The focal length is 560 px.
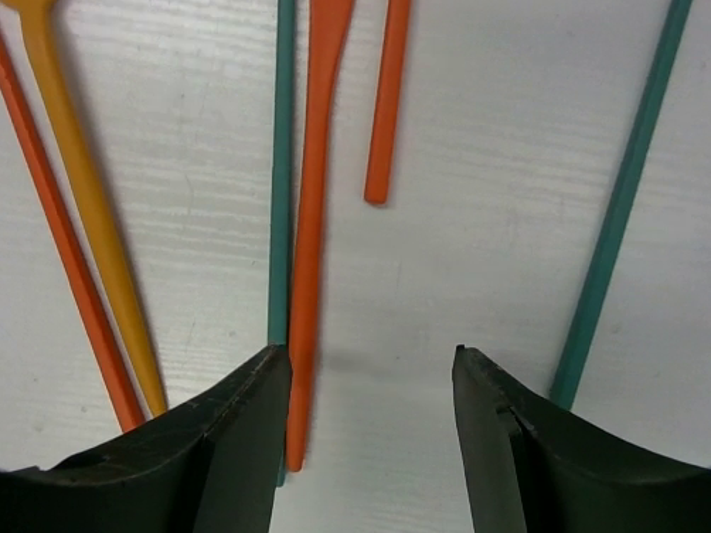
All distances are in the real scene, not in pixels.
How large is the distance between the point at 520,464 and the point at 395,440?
0.347ft

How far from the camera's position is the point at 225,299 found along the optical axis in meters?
0.176

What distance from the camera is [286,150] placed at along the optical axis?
16.6 cm

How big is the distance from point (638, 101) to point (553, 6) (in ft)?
0.122

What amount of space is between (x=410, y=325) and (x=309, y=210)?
4.8 centimetres

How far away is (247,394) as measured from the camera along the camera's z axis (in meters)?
0.106

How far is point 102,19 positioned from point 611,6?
0.478 feet

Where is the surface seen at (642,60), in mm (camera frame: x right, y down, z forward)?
(83, -60, 160)

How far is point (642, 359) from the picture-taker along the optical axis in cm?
17.5

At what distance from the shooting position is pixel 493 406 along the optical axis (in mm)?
99

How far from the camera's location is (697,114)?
0.162 m

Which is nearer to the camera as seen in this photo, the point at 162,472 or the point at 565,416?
the point at 162,472

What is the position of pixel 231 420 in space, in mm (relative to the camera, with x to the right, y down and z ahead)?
(-21, 26, 93)

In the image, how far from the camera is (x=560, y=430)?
0.280 ft

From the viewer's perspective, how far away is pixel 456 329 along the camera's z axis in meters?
0.176

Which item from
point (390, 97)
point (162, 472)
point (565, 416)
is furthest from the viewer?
point (390, 97)

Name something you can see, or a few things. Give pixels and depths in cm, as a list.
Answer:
- orange fork (70, 156): 16.3 cm
- orange knife (317, 213): 16.8 cm
- teal stick (283, 156): 16.7 cm
- short orange stick (391, 71): 16.0 cm
- red stick (48, 213): 17.0 cm

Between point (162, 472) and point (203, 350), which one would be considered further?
point (203, 350)
